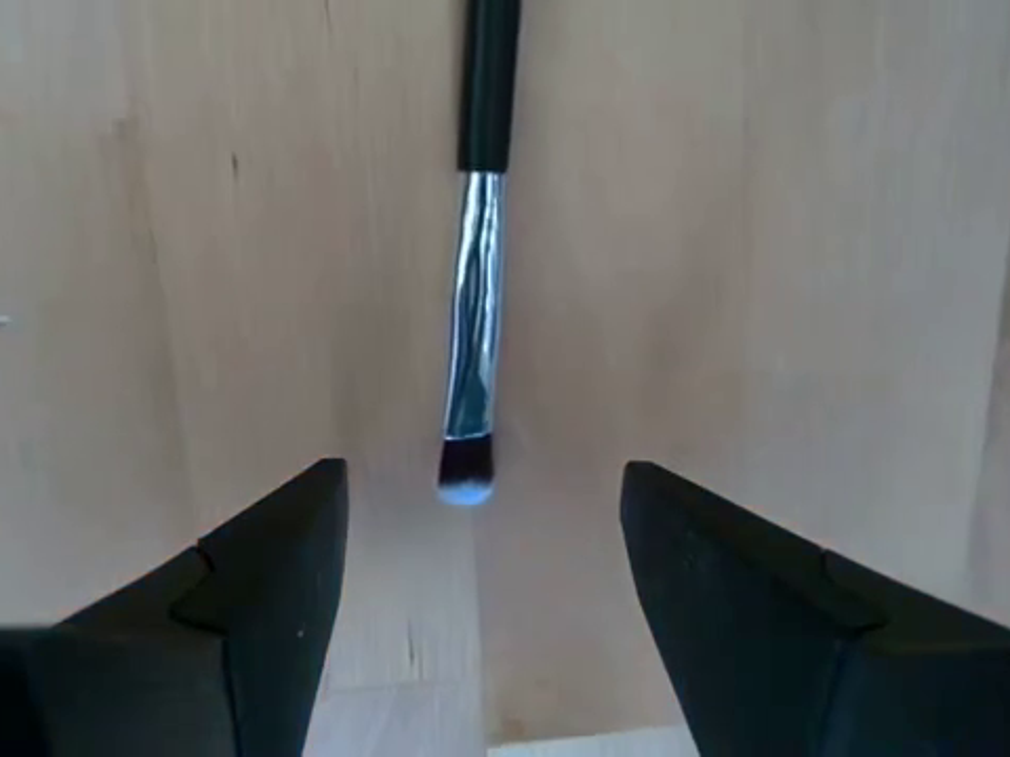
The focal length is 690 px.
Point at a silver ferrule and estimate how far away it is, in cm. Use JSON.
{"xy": [480, 266], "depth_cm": 10.6}
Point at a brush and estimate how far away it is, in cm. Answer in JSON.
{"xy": [466, 318], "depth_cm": 10.8}
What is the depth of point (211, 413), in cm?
11.0
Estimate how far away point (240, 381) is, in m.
0.109
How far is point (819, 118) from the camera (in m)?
0.107
